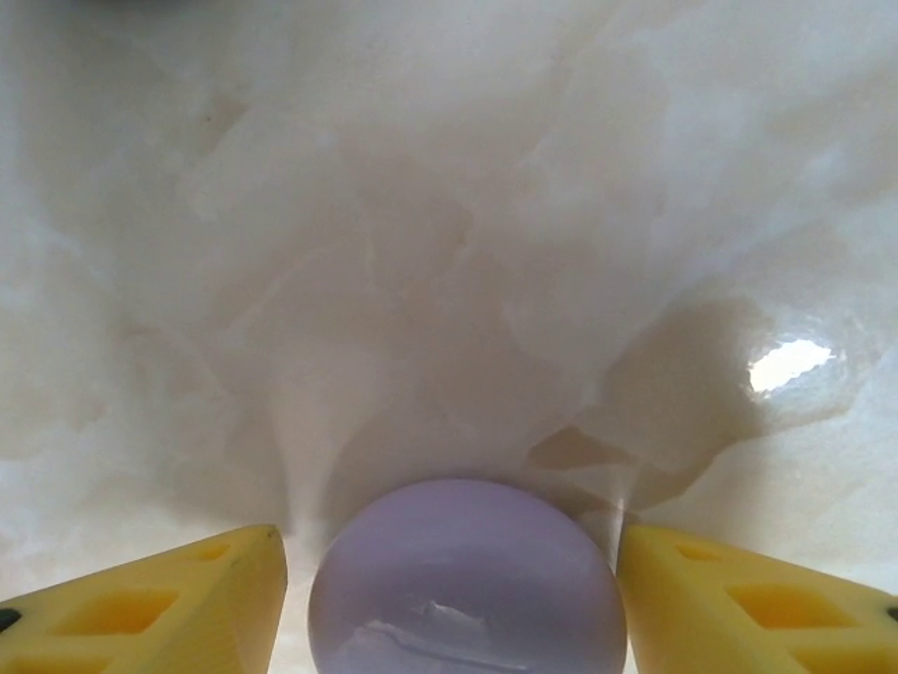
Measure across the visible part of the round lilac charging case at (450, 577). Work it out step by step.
Physical span ≈ 4.5 cm
Edges: (316, 577), (612, 577)
Span in the image = 612 − 316 = 296 px
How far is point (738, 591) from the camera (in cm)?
7.0
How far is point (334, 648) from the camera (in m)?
0.082
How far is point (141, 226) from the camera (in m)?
0.082
